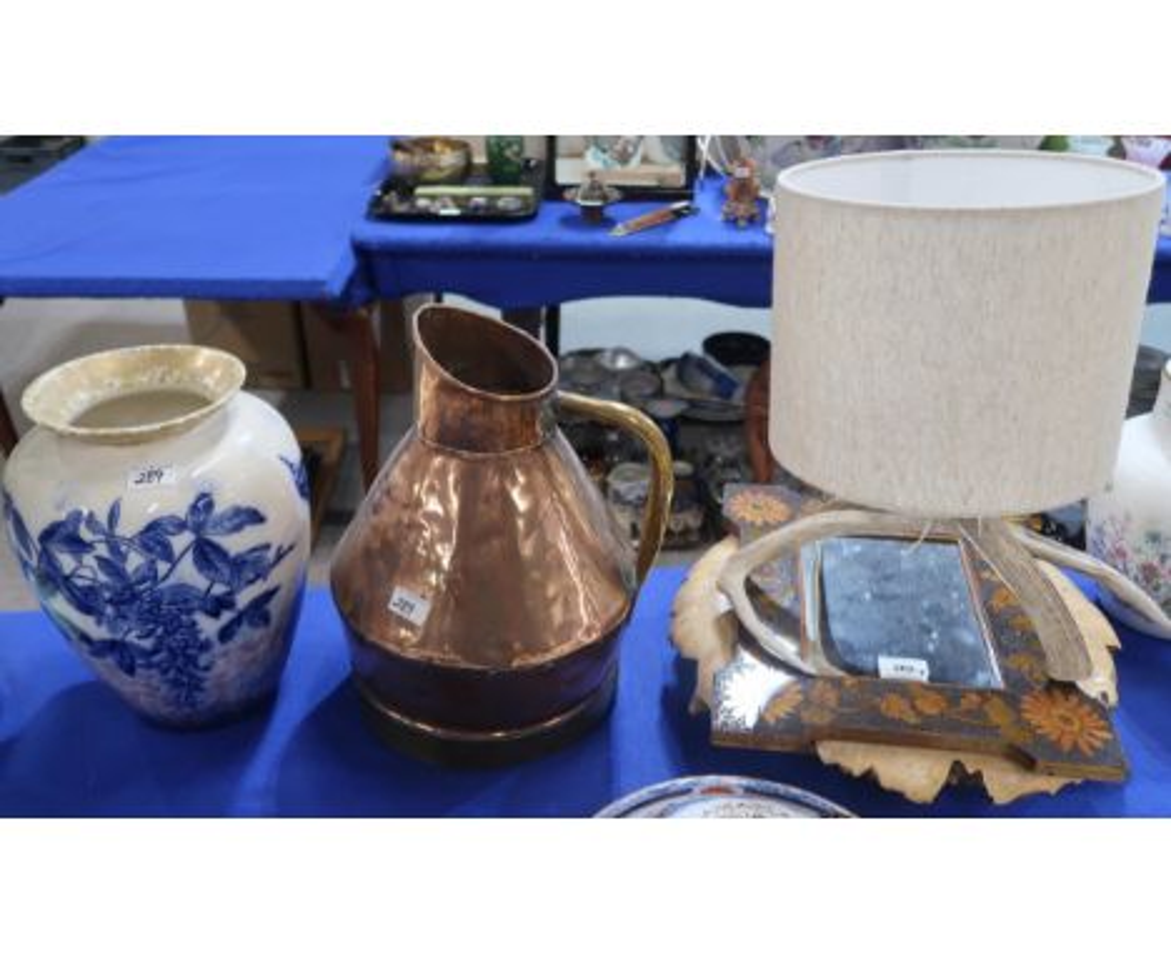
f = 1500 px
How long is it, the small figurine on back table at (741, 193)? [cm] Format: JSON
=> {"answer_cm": 12}
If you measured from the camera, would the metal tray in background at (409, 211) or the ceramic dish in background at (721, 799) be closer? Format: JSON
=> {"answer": "ceramic dish in background"}
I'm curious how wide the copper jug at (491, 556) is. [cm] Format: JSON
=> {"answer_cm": 29}
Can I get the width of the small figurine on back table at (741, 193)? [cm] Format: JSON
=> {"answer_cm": 6}
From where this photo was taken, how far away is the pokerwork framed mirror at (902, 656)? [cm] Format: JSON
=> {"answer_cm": 152}
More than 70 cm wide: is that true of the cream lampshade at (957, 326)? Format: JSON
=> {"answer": false}
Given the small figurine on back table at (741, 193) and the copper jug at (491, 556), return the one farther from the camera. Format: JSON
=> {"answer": "small figurine on back table"}
